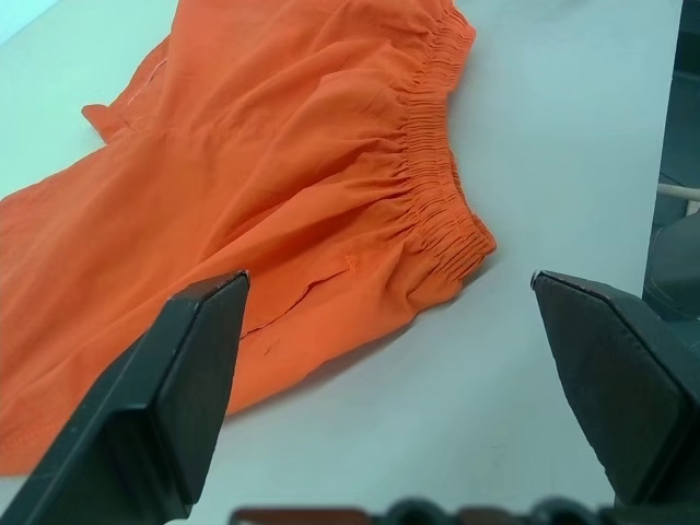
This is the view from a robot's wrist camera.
| the spot at (288, 30) camera depth | 0.337 m. |
| the spot at (629, 318) camera depth | 0.072 m. |
| the spot at (388, 270) camera depth | 0.216 m. |
| the spot at (646, 206) camera depth | 0.221 m. |
| the spot at (72, 170) camera depth | 0.342 m. |
| the spot at (119, 182) camera depth | 0.295 m. |
